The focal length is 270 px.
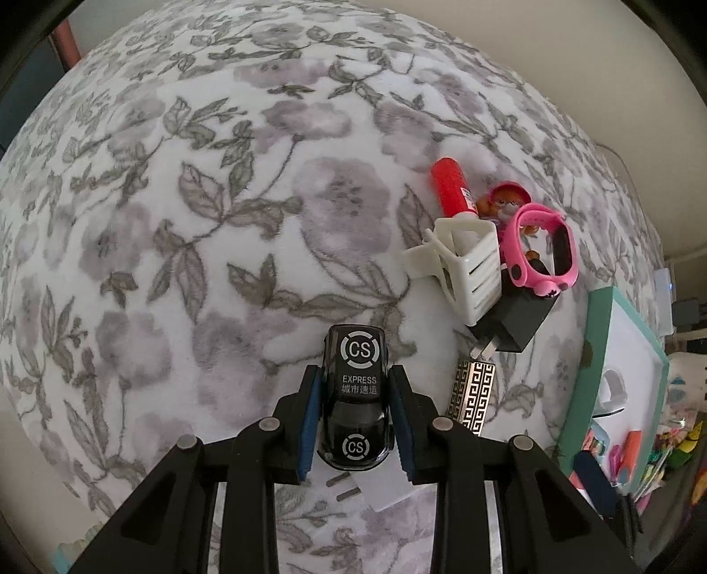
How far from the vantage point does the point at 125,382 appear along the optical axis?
0.373 feet

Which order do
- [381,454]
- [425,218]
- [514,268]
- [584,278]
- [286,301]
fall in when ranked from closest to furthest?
[381,454] < [514,268] < [286,301] < [425,218] < [584,278]

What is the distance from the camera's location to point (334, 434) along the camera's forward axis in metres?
0.100

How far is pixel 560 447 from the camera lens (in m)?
0.146

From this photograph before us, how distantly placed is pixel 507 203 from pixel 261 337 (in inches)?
6.74

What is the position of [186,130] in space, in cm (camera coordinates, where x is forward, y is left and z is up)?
(15.3, 12.5, 12.1)

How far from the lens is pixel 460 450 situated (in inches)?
2.40

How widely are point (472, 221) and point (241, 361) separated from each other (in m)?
0.137

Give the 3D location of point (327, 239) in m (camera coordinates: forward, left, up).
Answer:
(0.154, 0.015, 0.027)

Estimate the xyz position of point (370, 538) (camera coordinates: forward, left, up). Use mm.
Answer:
(119, -11, -161)

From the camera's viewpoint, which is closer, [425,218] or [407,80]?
[425,218]

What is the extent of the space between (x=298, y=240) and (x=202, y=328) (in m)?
0.073

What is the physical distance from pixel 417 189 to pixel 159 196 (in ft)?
0.568

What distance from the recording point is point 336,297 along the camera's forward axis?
14.8 cm

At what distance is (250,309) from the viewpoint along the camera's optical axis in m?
0.138

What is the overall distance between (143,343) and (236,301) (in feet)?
0.215

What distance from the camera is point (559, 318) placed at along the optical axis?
0.572 ft

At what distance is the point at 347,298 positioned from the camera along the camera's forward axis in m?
0.149

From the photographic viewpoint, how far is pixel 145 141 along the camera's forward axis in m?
0.145

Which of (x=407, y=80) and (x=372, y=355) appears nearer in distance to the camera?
(x=372, y=355)

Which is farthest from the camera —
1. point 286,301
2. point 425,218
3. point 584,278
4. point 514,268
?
point 584,278

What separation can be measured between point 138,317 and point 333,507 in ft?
0.532

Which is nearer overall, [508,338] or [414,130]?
[508,338]
